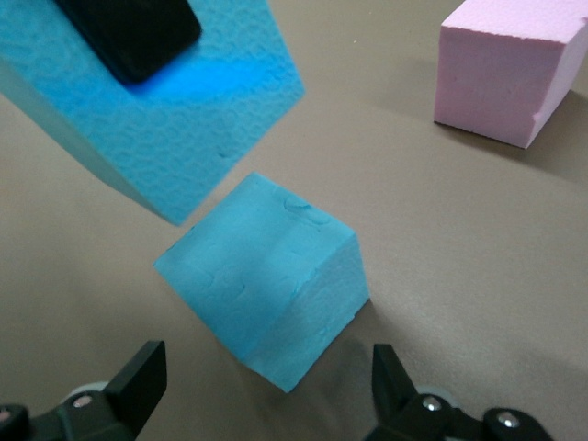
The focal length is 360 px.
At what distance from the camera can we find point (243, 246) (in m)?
0.138

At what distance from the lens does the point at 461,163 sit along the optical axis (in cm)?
21.4

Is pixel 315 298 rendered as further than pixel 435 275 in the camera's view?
No

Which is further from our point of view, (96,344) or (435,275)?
(96,344)

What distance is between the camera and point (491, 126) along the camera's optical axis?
0.212 meters

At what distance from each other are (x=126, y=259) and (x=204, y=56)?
0.575 ft

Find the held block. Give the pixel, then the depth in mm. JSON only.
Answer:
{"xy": [184, 119], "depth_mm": 107}

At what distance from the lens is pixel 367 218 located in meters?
0.208

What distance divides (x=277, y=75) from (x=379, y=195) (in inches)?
4.56

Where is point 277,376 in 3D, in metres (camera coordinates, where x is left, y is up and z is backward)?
(0.007, -0.063, -0.144)

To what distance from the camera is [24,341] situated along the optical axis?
0.717ft

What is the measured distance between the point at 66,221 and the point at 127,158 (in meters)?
0.220

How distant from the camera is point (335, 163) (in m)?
0.240

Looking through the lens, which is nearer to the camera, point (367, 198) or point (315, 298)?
point (315, 298)

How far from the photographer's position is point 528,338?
152 millimetres

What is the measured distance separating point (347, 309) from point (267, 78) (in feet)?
0.342

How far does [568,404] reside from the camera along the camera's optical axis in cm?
13.6

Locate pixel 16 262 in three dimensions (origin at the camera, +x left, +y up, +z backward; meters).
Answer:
(0.209, -0.030, -0.263)
